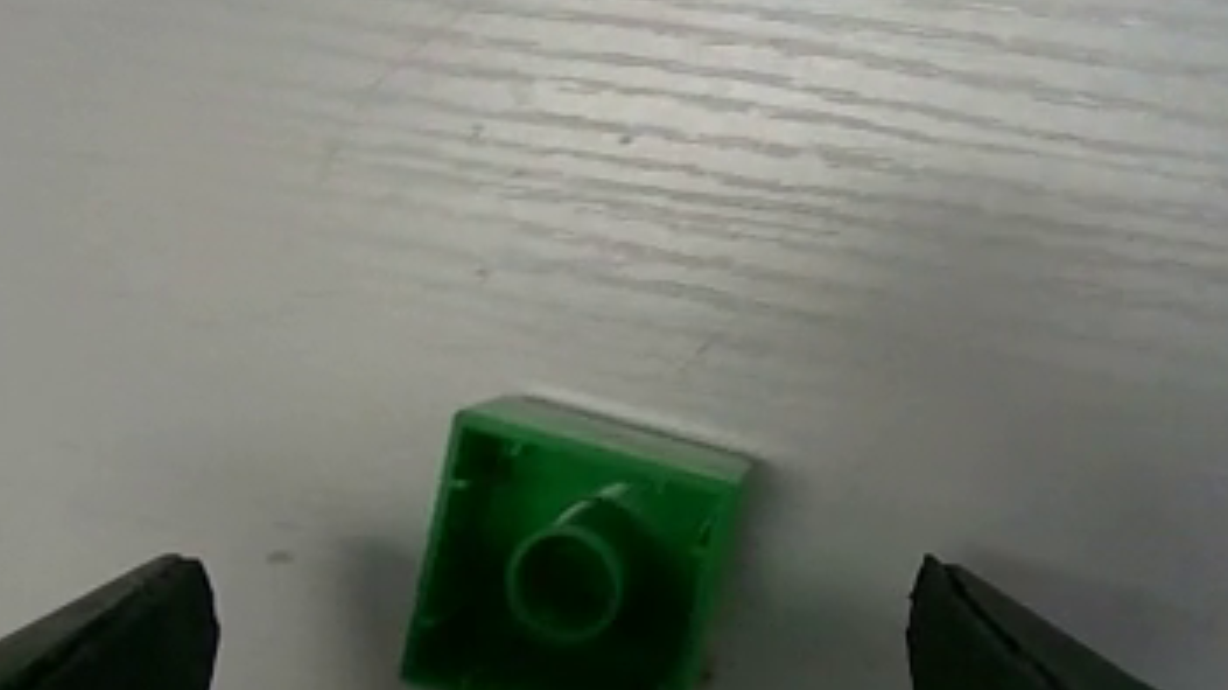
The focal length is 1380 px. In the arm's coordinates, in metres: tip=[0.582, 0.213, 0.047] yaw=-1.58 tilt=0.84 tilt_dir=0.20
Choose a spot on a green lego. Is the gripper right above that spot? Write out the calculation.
Green lego: pixel (575, 583)
Where the gripper would land: (565, 592)
Error right in the picture ≈ 0.001 m
Error up in the picture ≈ 0.001 m
Picture right, in the arm's axes = (cos(yaw), sin(yaw)) = (cos(-1.58), sin(-1.58)) = (-0.009, -1.000)
Picture up, in the arm's axes = (-sin(yaw), cos(yaw)) = (1.000, -0.009)
Move = error right * picture right + error up * picture up = 0.001 * (-0.009, -1.000) + 0.001 * (1.000, -0.009) = (0.001, -0.001) m
Goal = tip + move = (0.582, 0.213) + (0.001, -0.001) = (0.583, 0.212) m
Distance to move = sqrt(0.001^2 + (-0.001)^2) = 0.001 m
Lined up (within 0.02 m)? 0.001 < 0.02, so yes
